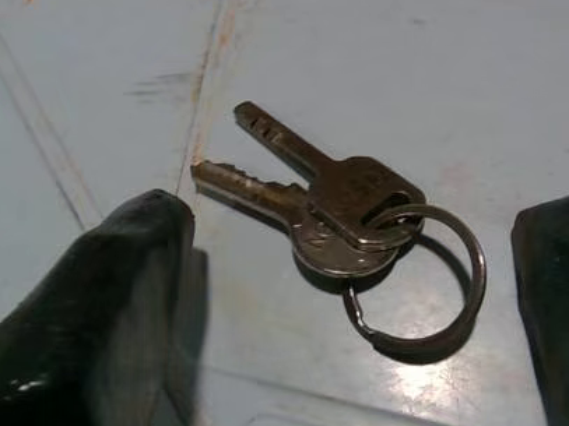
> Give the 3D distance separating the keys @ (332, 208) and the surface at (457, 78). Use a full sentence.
The straight-line distance between the keys @ (332, 208) and the surface at (457, 78) is 0.045 meters.
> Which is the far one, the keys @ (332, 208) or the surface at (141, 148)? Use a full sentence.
Out of the keys @ (332, 208) and the surface at (141, 148), the one further from the camera is the surface at (141, 148).
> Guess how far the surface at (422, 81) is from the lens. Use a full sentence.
The surface at (422, 81) has a depth from the camera of 0.123 meters.
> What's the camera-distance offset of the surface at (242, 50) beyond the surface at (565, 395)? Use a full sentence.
The front-to-back separation from the surface at (565, 395) back to the surface at (242, 50) is 0.051 meters.
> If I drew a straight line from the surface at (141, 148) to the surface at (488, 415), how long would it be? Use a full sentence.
From the surface at (141, 148) to the surface at (488, 415) it is 0.087 meters.
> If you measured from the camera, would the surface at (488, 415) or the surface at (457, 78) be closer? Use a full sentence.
Of the surface at (488, 415) and the surface at (457, 78), the camera is closer to the surface at (488, 415).
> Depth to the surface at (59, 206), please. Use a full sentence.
Seen from the camera, the surface at (59, 206) lies at a depth of 0.122 meters.
